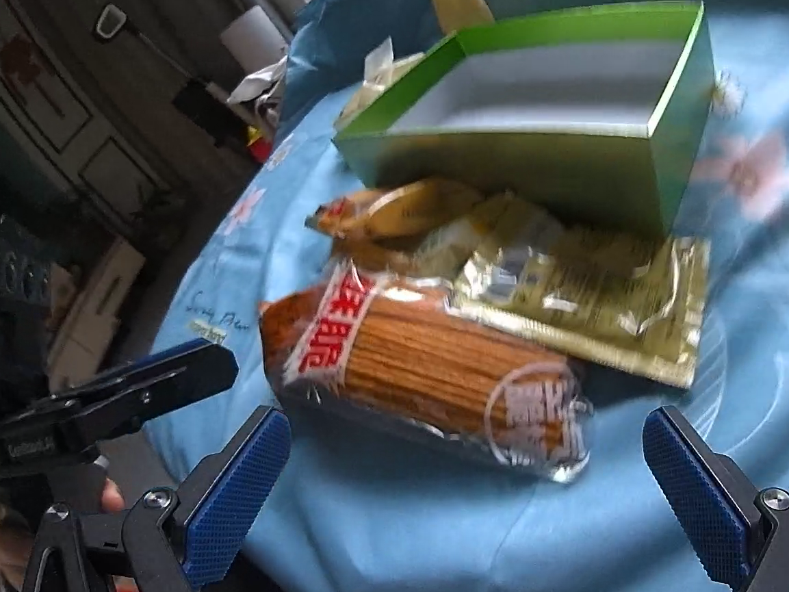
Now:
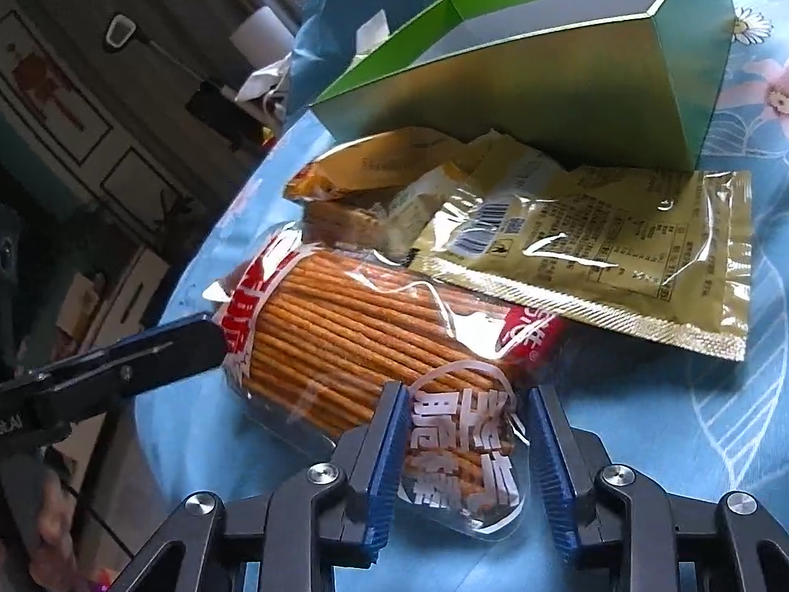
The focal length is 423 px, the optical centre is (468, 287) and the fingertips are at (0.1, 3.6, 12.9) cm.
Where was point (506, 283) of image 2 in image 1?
[526, 323]
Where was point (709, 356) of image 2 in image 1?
[667, 383]
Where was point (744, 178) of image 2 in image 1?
[703, 248]
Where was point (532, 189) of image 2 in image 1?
[543, 248]
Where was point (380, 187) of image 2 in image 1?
[414, 232]
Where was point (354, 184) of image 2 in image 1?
[394, 230]
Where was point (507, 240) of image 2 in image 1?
[527, 291]
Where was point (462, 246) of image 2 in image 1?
[492, 293]
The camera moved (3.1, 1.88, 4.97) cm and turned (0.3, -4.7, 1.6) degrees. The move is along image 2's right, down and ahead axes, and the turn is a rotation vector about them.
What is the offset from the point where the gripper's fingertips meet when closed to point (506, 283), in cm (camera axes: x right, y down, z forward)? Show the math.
Same point in image 1: (526, 323)
Lens distortion: small
With the camera's turn undone = (526, 323) rotated by (-0.3, 4.7, -1.6) degrees = (563, 324)
Parallax in x = 563 - 506 = 57 px
Pixels from centre = 563 - 468 = 95 px
Depth = (focal length * move right - pixels from centre * move ahead) / parallax = (423 * 3.1 - 95 * 4.97) / 57 = (1311.3 - 472.15) / 57 = 839.15 / 57 = 14.7 cm
Right of the camera = (x - centre x) * depth / focal length = (506 - 468) * 14.7 / 423 = 1.3 cm
Down from the camera = (y - centre y) * depth / focal length = (283 - 287) * 14.7 / 423 = -0.1 cm
Offset = (right, down, depth) - fingertips = (1.3, -0.1, 14.7) - (0.1, 3.6, 12.9) = (1.2, -3.7, 1.8) cm
Between the fingers? no
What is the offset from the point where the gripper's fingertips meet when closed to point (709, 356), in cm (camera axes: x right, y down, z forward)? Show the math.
Same point in image 1: (667, 383)
Lens distortion: too large to triangulate
Depth by eye ~ 11.0 cm
Right of the camera ~ 7.2 cm
Down from the camera ~ 2.1 cm
Offset = (right, down, depth) - fingertips = (7.2, 2.1, 11.0) - (0.1, 3.6, 12.9) = (7.1, -1.5, -1.9) cm
Between the fingers? no
